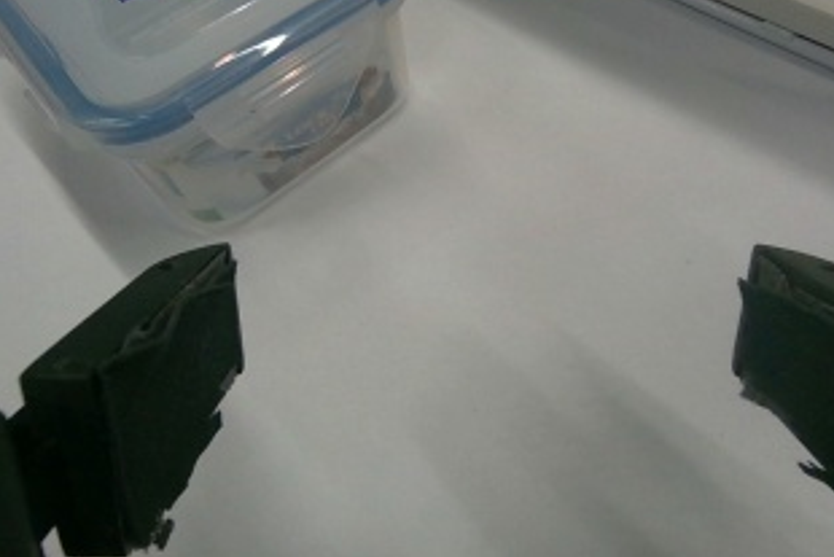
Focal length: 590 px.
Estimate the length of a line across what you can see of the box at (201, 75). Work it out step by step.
Physical size ≈ 10.1 cm
Endpoints: (20, 75), (404, 75)
Size in pixels = 404 − 20 = 384 px
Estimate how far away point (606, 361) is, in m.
0.14
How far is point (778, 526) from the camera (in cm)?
11.6
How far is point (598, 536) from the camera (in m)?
0.12
